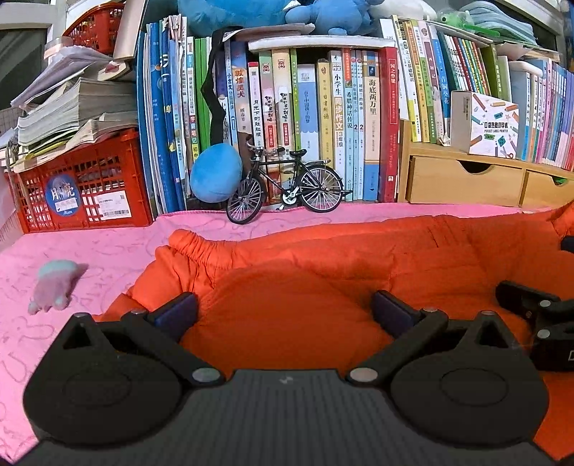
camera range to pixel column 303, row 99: 356 mm
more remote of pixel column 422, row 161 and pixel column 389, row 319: pixel column 422, row 161
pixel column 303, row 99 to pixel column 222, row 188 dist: 177 mm
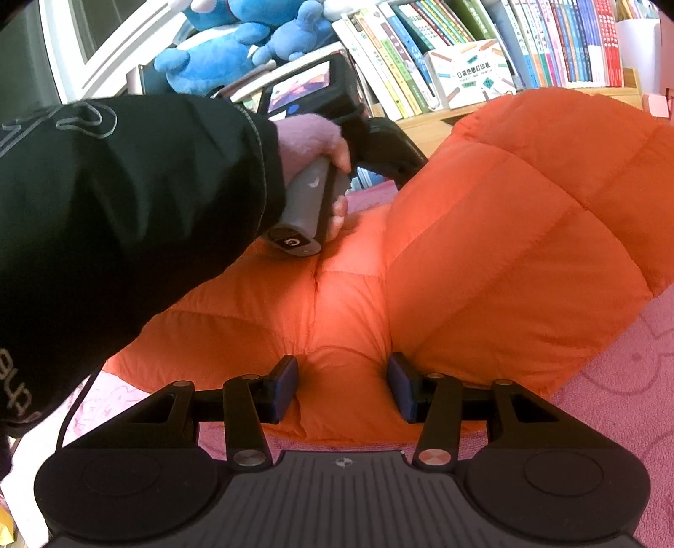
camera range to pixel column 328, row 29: 386 mm
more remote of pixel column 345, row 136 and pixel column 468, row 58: pixel column 468, row 58
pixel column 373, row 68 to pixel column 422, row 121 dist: 130 mm
